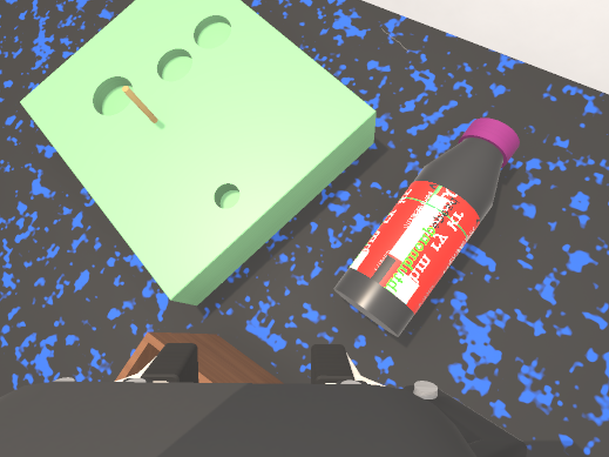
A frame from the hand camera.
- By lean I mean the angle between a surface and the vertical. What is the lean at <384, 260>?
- 70 deg.
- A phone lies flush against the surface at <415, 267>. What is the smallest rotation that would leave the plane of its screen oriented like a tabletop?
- 21 deg.
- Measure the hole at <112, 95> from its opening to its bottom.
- 1.0 centimeters.
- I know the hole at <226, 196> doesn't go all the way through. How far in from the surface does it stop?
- 1.1 centimeters.
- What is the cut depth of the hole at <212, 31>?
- 0.7 centimeters.
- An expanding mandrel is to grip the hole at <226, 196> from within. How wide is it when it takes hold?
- 1.6 centimeters.
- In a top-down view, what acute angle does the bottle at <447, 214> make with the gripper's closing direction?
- 52 deg.
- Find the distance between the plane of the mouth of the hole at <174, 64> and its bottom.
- 0.8 centimeters.
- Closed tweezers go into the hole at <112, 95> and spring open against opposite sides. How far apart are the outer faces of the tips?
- 3.1 centimeters.
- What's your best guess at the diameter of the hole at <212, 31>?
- 2.7 centimeters.
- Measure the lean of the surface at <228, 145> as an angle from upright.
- 90 deg.
